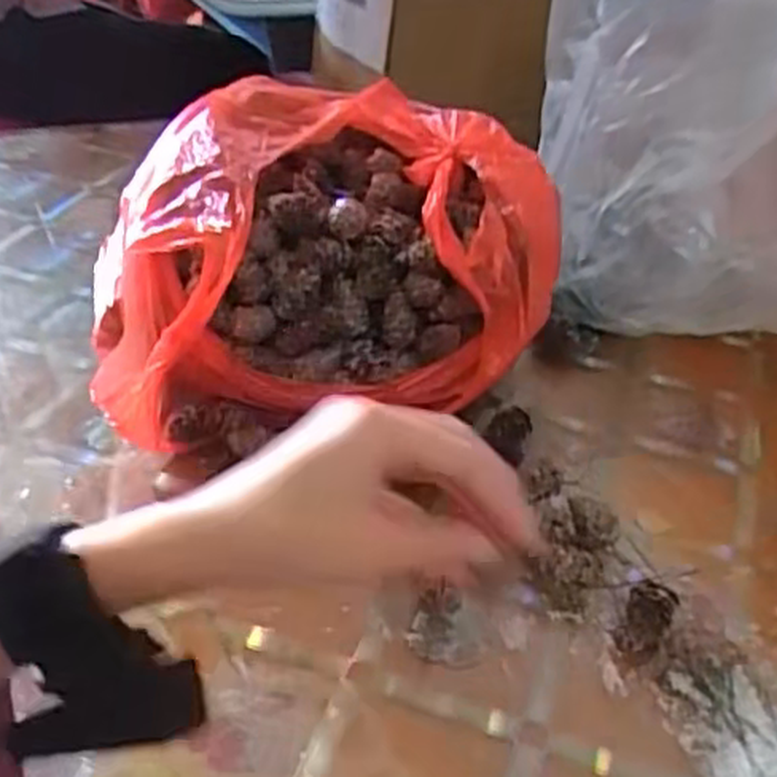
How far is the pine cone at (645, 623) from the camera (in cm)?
46.1
